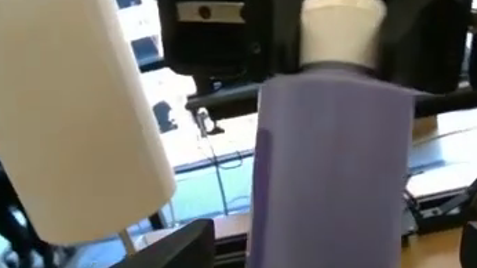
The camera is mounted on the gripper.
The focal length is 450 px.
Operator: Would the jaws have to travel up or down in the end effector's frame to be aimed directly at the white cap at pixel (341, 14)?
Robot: up
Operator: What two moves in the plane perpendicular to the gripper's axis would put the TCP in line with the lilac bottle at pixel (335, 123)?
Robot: right by 0.1 cm, then up by 2.2 cm
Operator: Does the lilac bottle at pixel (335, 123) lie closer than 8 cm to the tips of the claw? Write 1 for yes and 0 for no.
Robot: 1
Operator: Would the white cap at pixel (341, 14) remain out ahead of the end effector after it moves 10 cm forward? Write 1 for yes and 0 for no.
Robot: 0
